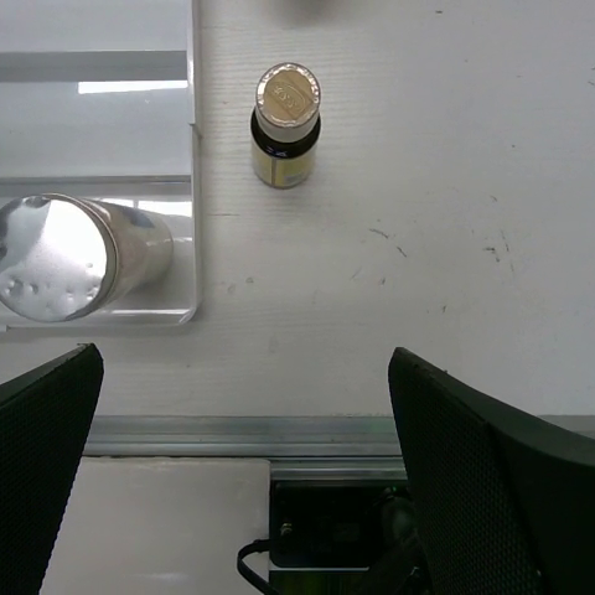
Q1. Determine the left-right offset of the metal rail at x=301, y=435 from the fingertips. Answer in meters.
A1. right: 0.036 meters

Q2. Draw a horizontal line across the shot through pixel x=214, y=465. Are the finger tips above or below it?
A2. above

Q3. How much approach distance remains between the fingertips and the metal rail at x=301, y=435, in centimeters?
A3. 8.2 centimeters

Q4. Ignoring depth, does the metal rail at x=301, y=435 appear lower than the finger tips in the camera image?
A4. yes

